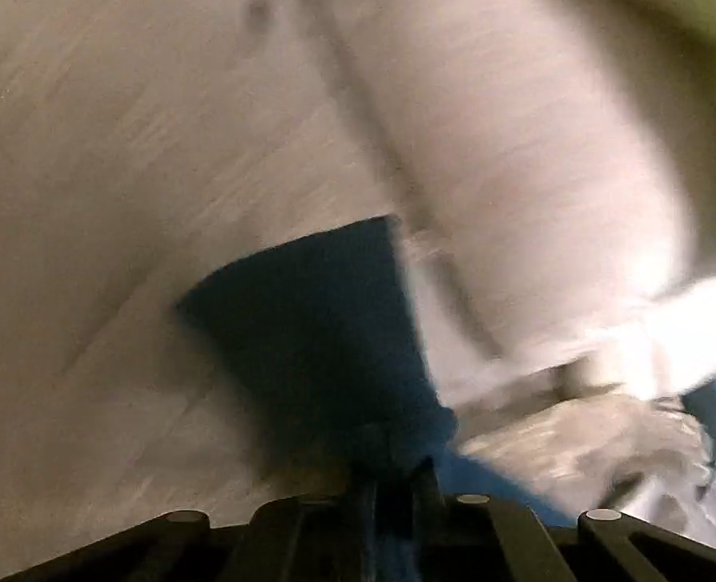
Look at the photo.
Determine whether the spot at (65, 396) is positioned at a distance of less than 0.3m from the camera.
yes

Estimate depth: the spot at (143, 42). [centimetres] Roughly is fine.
I'd say 28cm.

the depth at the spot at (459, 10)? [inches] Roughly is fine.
12in, roughly.

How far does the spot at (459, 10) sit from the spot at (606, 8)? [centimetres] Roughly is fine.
8cm

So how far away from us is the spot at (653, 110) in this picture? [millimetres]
That's 250mm.

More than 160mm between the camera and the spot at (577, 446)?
yes

